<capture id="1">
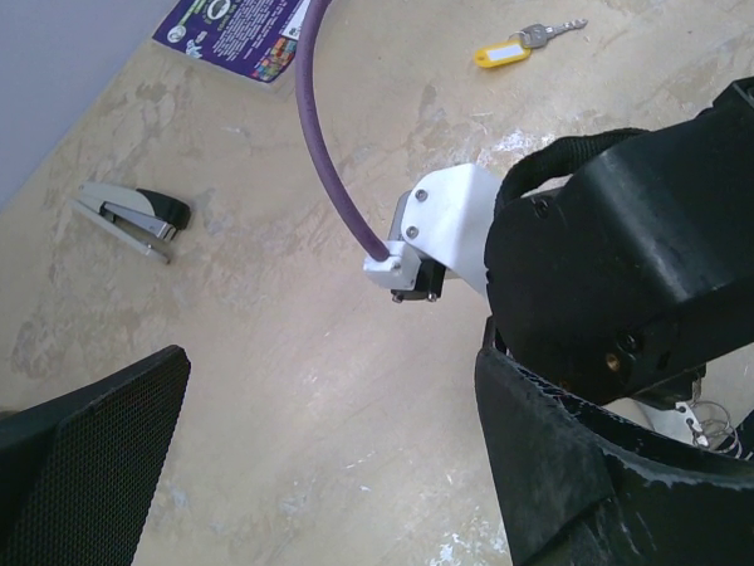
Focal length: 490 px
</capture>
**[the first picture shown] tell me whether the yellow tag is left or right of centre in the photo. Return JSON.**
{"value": "right"}

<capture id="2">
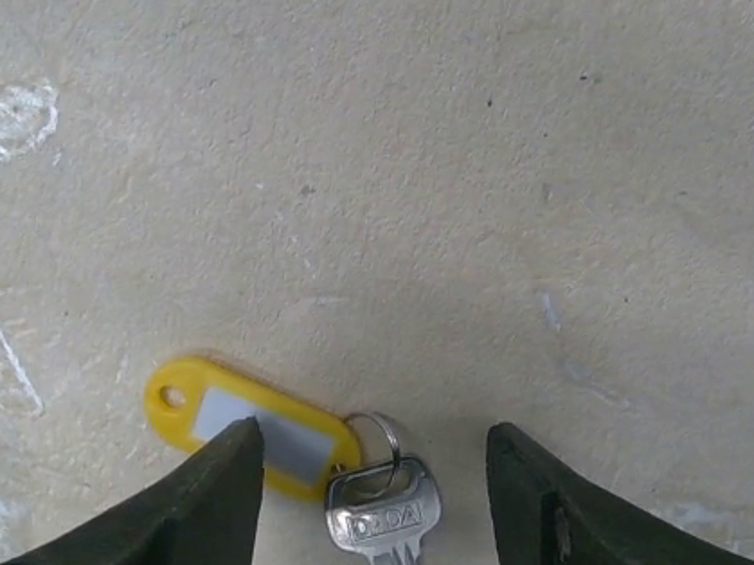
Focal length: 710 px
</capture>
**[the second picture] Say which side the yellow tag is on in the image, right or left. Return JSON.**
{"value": "left"}

